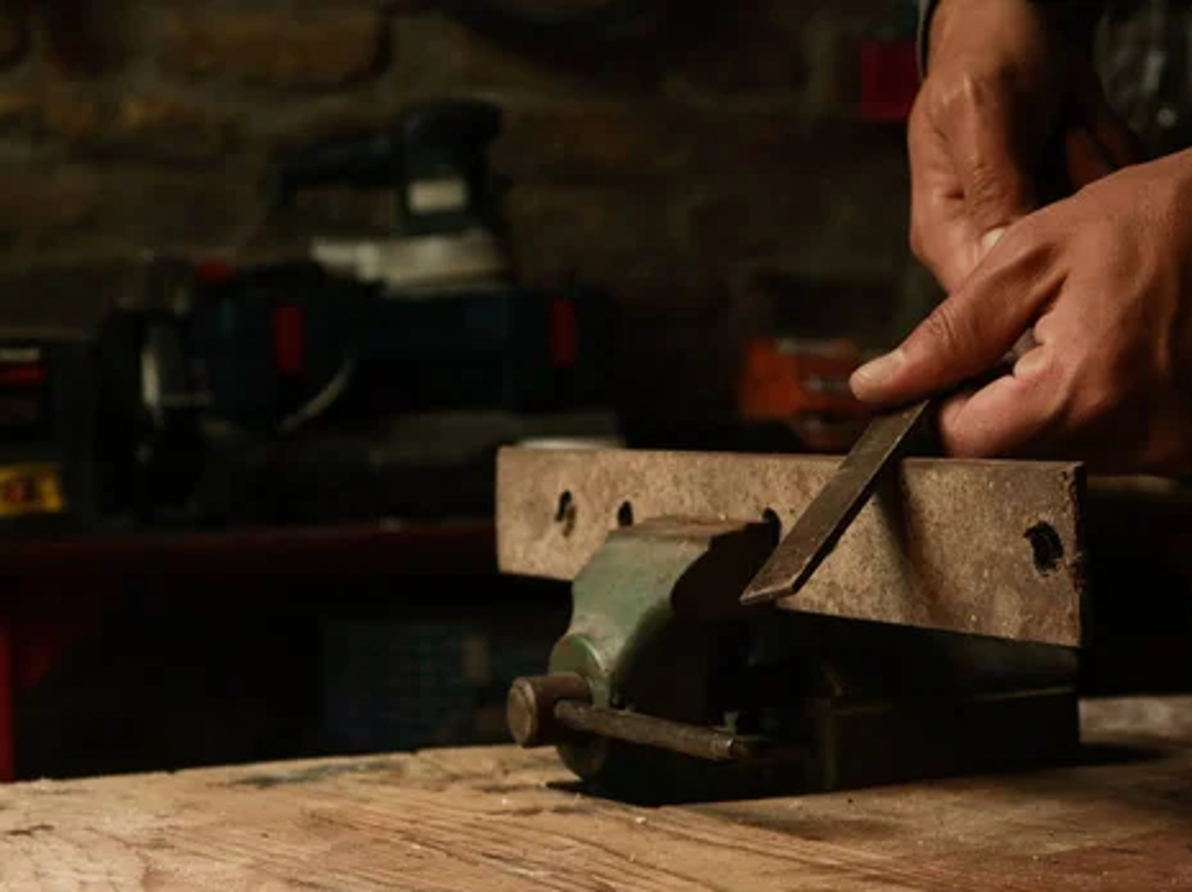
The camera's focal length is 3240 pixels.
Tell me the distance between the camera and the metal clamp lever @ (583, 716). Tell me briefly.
I'd say 1.38m.

